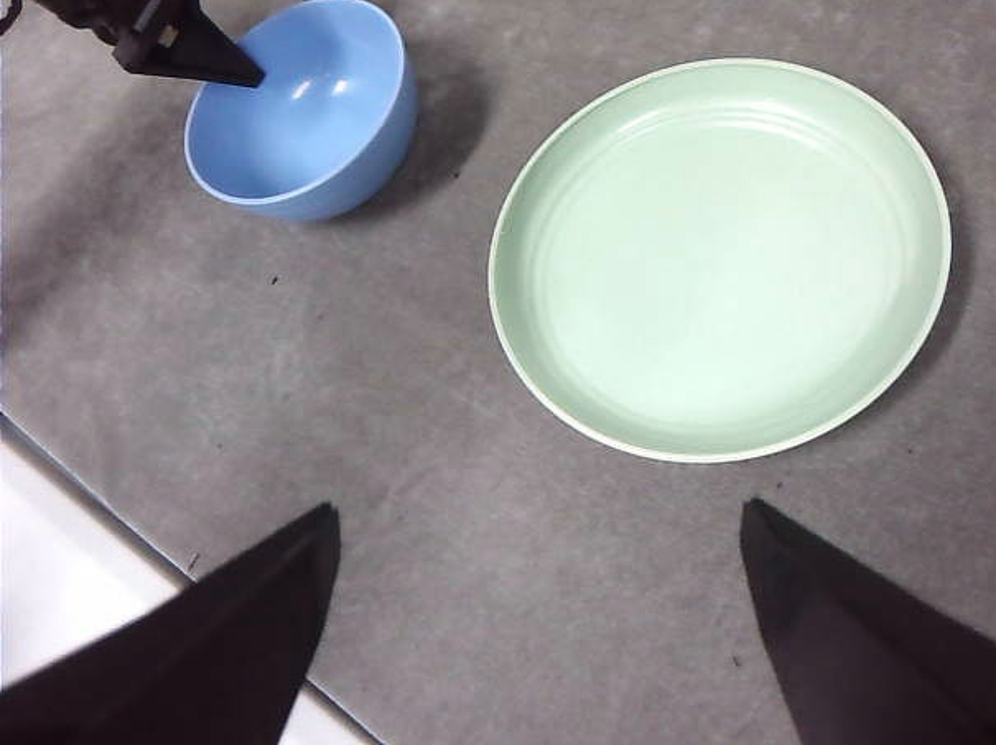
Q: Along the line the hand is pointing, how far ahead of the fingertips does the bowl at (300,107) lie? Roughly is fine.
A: 38 centimetres.
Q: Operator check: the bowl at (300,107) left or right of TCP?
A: Left.
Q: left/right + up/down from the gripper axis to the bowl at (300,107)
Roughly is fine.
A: Left 15 centimetres; up 4 centimetres.
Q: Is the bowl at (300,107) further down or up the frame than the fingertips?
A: Up.
